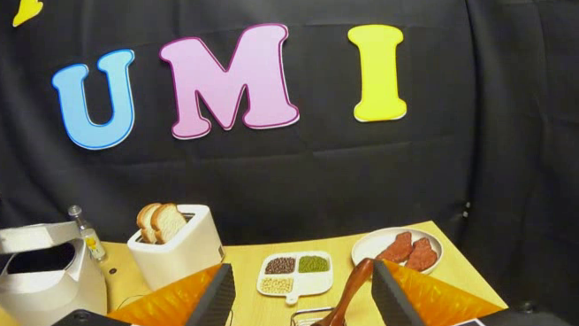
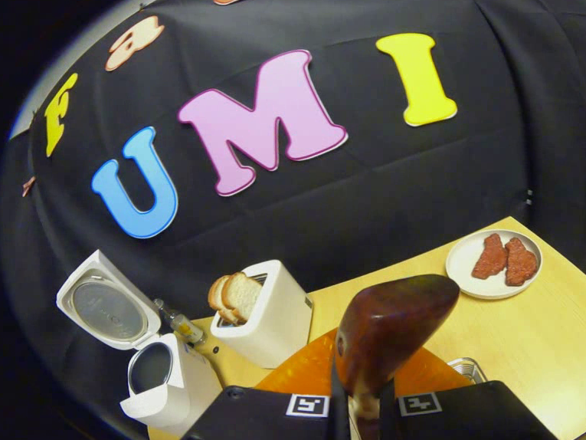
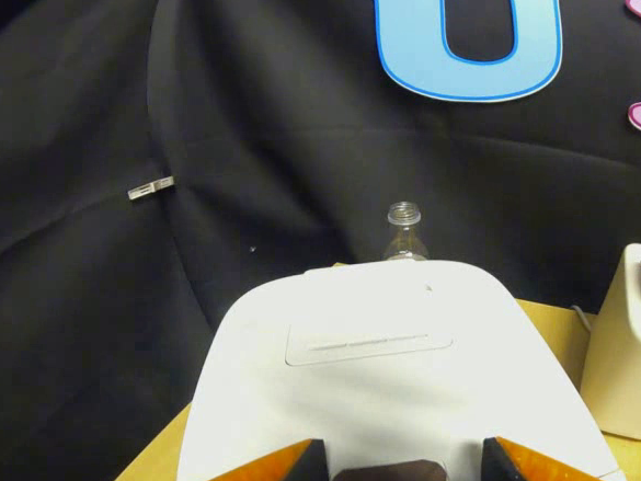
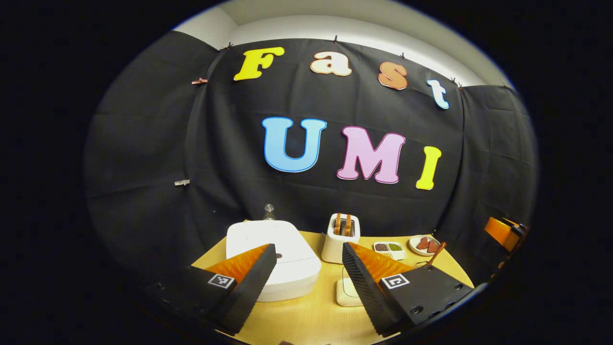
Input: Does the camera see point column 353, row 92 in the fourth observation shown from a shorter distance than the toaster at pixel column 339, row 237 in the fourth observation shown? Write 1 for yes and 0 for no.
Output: 0
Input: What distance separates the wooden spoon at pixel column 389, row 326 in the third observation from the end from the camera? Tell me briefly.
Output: It's roughly 52 mm from the lens.
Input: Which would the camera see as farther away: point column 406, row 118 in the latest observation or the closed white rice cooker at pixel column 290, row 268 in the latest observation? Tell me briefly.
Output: That would be point column 406, row 118 in the latest observation.
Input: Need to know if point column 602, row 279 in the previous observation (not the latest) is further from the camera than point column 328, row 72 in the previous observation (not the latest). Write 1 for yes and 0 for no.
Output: 0
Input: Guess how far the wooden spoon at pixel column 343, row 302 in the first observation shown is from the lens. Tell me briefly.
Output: Roughly 331 mm from the viewpoint.
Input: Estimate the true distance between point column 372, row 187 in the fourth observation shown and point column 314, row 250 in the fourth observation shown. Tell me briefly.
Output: Best guess: 458 mm.
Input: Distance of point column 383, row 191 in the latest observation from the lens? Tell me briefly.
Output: It's 737 mm away.
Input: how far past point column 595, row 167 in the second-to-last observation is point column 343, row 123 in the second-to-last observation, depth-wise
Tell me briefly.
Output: Just about 179 mm.
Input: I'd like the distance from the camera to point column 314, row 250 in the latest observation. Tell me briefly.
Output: Somewhere near 585 mm.
